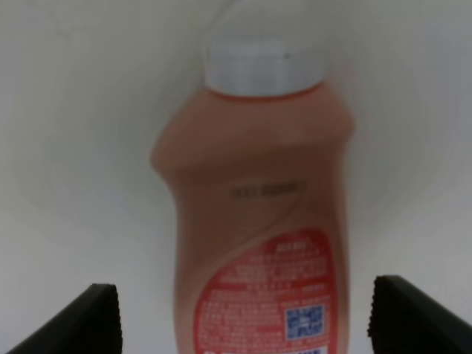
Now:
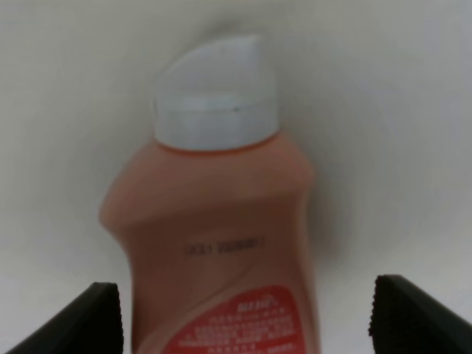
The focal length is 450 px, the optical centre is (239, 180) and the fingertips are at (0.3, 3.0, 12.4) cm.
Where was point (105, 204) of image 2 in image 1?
[156, 147]
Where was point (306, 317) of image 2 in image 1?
[338, 261]
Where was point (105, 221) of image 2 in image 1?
[155, 163]
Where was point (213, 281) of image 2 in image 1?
[255, 223]
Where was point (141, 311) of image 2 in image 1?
[186, 251]
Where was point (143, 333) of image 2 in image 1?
[188, 270]
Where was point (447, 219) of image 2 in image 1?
out of view
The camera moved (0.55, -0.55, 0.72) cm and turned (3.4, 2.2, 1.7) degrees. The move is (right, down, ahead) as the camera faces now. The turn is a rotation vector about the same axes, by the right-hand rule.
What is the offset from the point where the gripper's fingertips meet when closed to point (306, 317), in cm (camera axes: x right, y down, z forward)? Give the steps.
In image 1: (338, 261)
Lens distortion: small
Without the rotation = (338, 261) rotated by (-3.4, -2.2, -1.7) degrees = (324, 285)
Disparity in y = 285 - 317 = -32 px
Pixels from centre = 285 - 180 = 105 px
Depth = (focal length × move down - pixels from centre × move ahead) / disparity = (450 × (-0.55) - 105 × 0.72) / (-32) = (-247.5 - 75.6) / (-32) = -323.1 / (-32) = 10.1 cm
Right of the camera = (x - centre x) × depth / focal length = (306 - 239) × 10.1 / 450 = 1.5 cm
Down from the camera = (y - centre y) × depth / focal length = (317 - 180) × 10.1 / 450 = 3.1 cm
Offset = (right, down, depth) - fingertips = (1.5, 3.1, 10.1) - (0.3, 3.0, 12.4) = (1.2, 0.1, -2.3) cm
Is that point where the fingertips would close? yes
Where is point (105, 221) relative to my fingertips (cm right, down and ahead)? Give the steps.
In image 1: (155, 163)
Lens distortion: small
Without the rotation = (155, 163) rotated by (-3.4, -2.2, -1.7) degrees = (137, 192)
Disparity in x = 137 - 105 = 32 px
Pixels from centre = 137 - 239 = -102 px
Depth = (focal length × move right - pixels from centre × move ahead) / disparity = (450 × 0.55 - (-102) × 0.72) / 32 = (247.5 - (-73.44)) / 32 = 320.94 / 32 = 10.0 cm
Right of the camera = (x - centre x) × depth / focal length = (105 - 239) × 10.0 / 450 = -3.0 cm
Down from the camera = (y - centre y) × depth / focal length = (221 - 180) × 10.0 / 450 = 0.9 cm
Offset = (right, down, depth) - fingertips = (-3.0, 0.9, 10.0) - (0.3, 3.0, 12.4) = (-3.3, -2.1, -2.4) cm
Is that point where the fingertips would close? no
